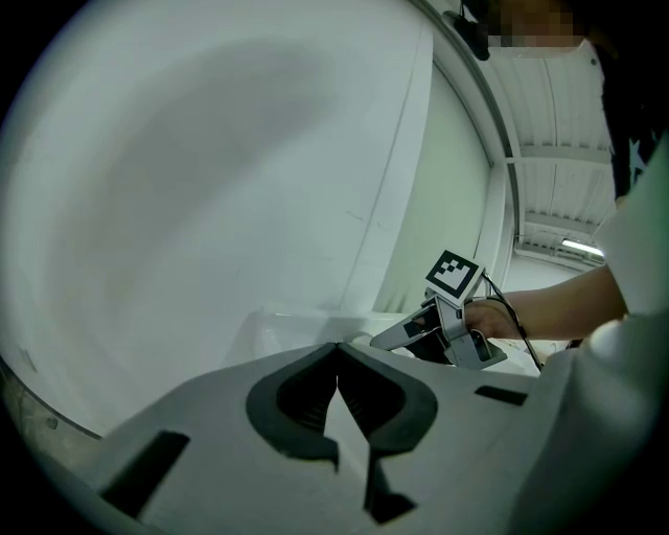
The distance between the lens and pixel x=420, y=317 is 18.8 cm.
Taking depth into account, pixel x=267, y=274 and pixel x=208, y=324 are 12.6 cm apart.
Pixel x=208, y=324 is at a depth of 20.0 cm.
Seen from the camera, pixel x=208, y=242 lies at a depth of 18.2 cm.
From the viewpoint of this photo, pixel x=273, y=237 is 22.5 cm away.
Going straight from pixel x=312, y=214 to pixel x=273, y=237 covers 7.1 cm.
